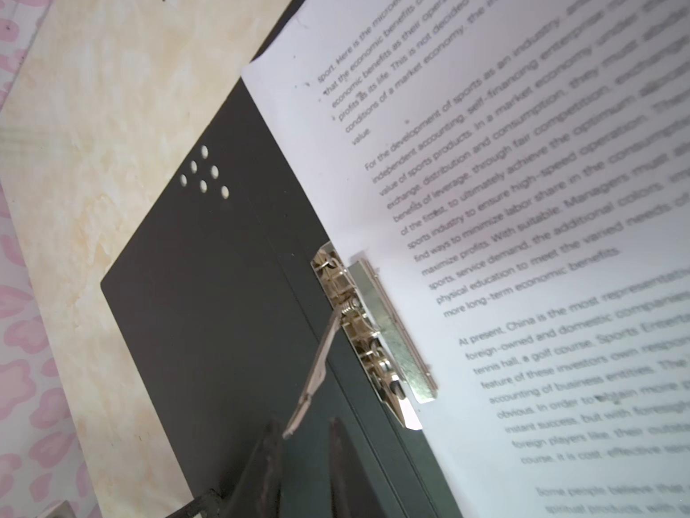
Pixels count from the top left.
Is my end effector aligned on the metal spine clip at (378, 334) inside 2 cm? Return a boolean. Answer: false
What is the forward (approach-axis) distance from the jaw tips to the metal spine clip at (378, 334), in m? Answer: roughly 0.061 m
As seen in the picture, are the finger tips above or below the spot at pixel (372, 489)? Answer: above
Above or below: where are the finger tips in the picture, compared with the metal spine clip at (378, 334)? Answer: below
